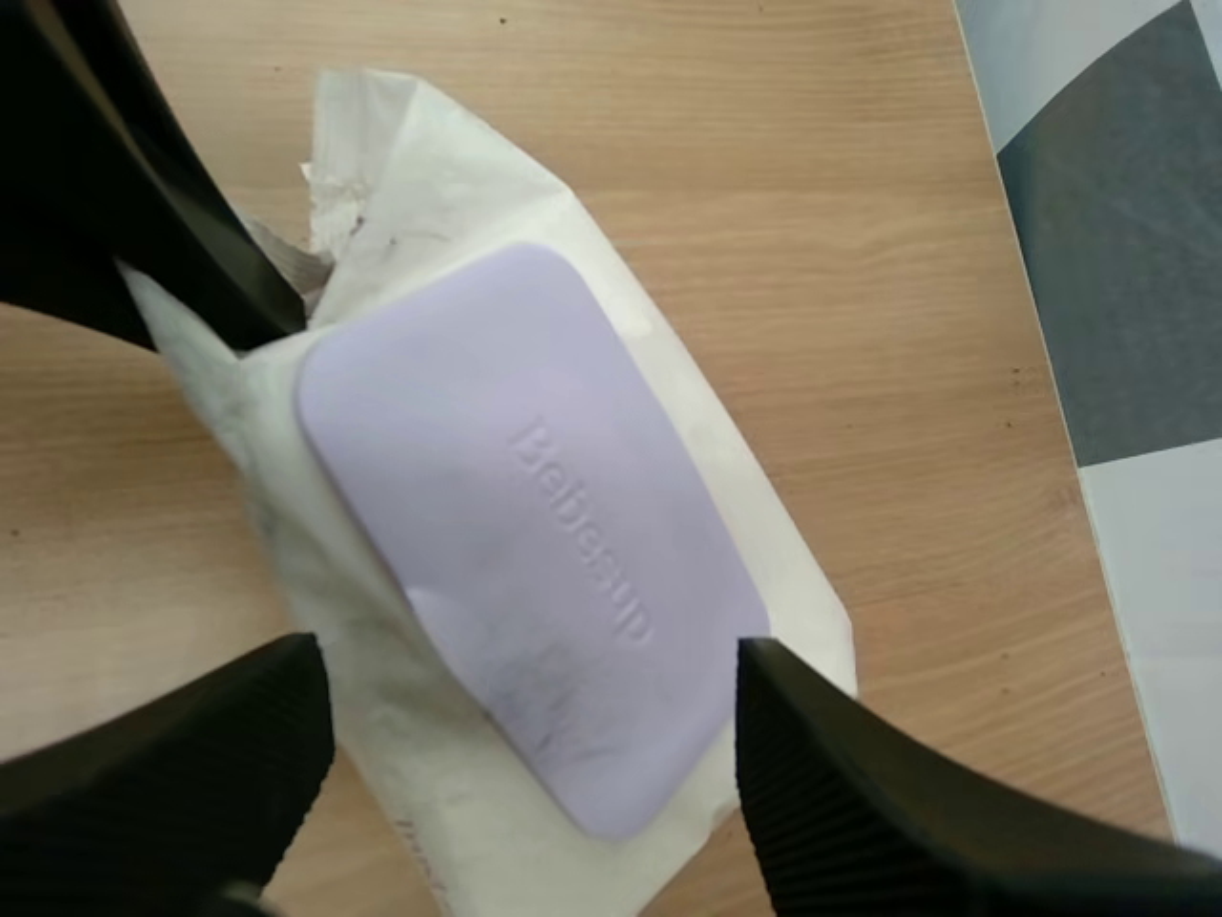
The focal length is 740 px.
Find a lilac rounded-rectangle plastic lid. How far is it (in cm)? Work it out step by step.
Position in the image: (485, 425)
Edge pixels: (407, 297), (694, 764)
Size in the image = √((694 − 407)² + (764 − 297)²) = 548 px
Actual size ≈ 10.9 cm
Distance from the camera = focal length × actual size / size in the image = 740 × 10.9 / 548 = 14.7 cm
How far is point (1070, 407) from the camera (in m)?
0.313
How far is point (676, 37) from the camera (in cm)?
28.9
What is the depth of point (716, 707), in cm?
15.7
